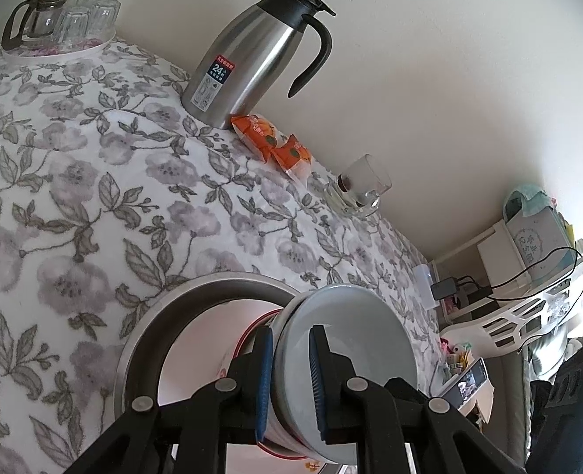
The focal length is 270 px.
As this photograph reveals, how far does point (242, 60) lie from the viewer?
0.33 m

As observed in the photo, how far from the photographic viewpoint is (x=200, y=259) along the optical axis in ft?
0.93

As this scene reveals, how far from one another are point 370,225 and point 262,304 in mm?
424

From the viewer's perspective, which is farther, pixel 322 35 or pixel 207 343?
pixel 322 35

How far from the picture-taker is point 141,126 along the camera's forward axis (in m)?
0.32

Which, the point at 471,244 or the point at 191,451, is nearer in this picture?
the point at 191,451

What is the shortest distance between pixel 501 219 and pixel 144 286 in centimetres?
90.2

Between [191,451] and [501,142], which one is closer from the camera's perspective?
[191,451]

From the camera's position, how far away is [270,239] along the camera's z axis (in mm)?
368

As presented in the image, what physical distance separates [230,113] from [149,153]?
6.24 inches

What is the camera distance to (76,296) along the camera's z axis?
0.580ft

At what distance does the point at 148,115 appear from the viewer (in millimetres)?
335

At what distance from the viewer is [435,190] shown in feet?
2.06

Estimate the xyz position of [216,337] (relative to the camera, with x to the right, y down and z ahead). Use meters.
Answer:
(-0.058, 0.076, 0.190)

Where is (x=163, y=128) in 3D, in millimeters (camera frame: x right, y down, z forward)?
(-185, -164, 341)

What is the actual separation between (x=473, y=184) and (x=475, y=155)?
89 millimetres

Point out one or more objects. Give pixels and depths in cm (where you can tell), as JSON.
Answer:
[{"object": "steel jug", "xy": [255, 59], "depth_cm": 33.7}, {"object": "glass mug", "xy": [358, 186]}, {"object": "big grey-rimmed plate", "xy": [145, 336], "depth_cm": 15.4}, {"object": "pale blue bowl", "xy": [356, 345], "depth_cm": 16.9}]

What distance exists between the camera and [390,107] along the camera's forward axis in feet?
1.66
